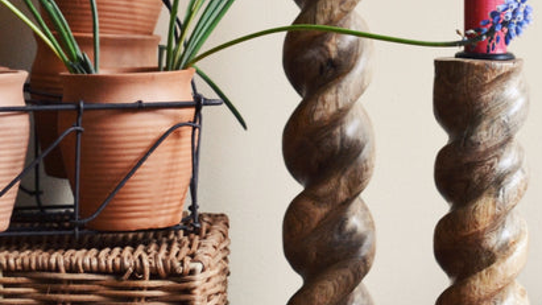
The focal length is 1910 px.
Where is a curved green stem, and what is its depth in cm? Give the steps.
Pixel: (323, 31)
Opposite edges: (191, 60), (463, 38)
Size in pixels = √((463 − 191)² + (60 − 38)²) = 273 px
True size ≈ 14.1 cm
Distance = focal length × true size ÷ size in pixels = 1910 × 14.1 ÷ 273 = 98.6 cm
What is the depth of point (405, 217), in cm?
110.4
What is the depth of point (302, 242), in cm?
100.8
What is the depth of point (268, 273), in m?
1.099
